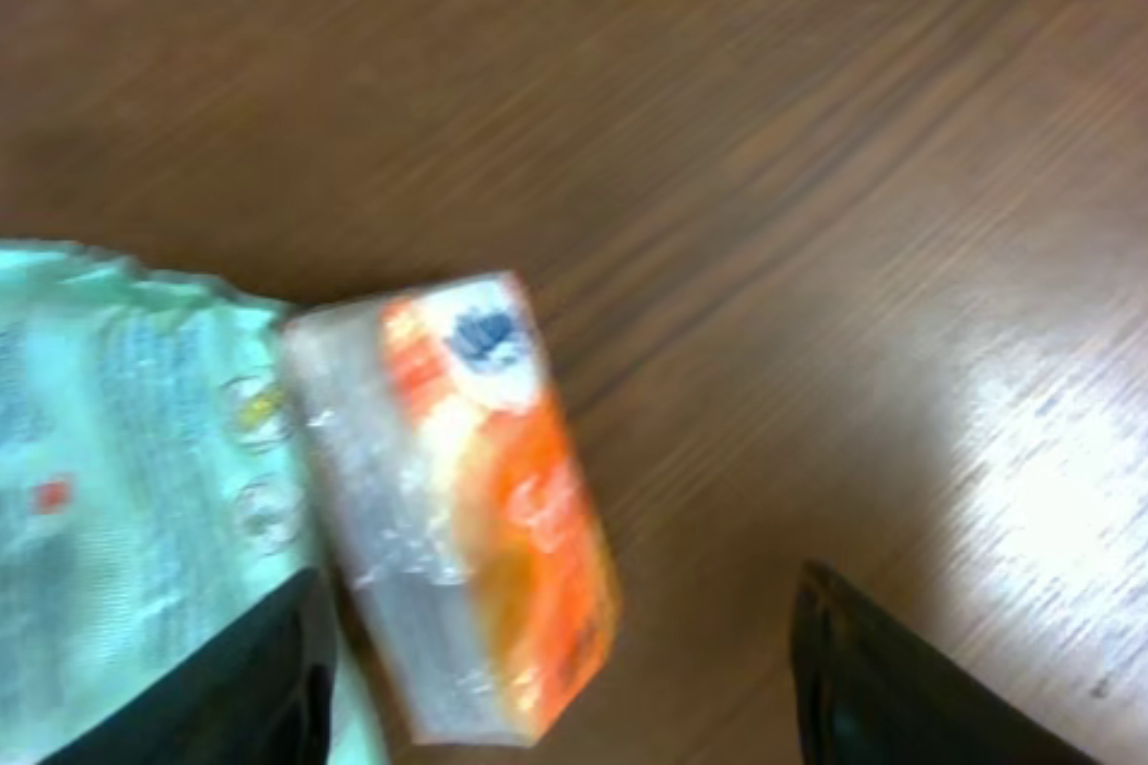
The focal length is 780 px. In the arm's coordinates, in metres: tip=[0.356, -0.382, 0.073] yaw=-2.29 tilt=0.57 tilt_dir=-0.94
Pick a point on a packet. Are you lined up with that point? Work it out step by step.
Packet: at (472, 552)
Going straight down, the gripper lands at: (534, 558)
Error right in the picture ≈ -0.011 m
Error up in the picture ≈ 0.001 m
Picture right, in the arm's axes = (cos(yaw), sin(yaw)) = (cos(-2.29), sin(-2.29)) = (-0.659, -0.752)
Picture up, in the arm's axes = (-sin(yaw), cos(yaw)) = (0.752, -0.659)
Move = error right × picture right + error up × picture up = -0.011 × (-0.659, -0.752) + 0.001 × (0.752, -0.659) = (0.008, 0.008) m
New position = tip + move = (0.356, -0.382) + (0.008, 0.008) = (0.364, -0.374) m
Distance to move = √(0.008² + 0.008²) = 0.011 m
Lined up (within 0.02 m)? 0.011 < 0.02, so yes
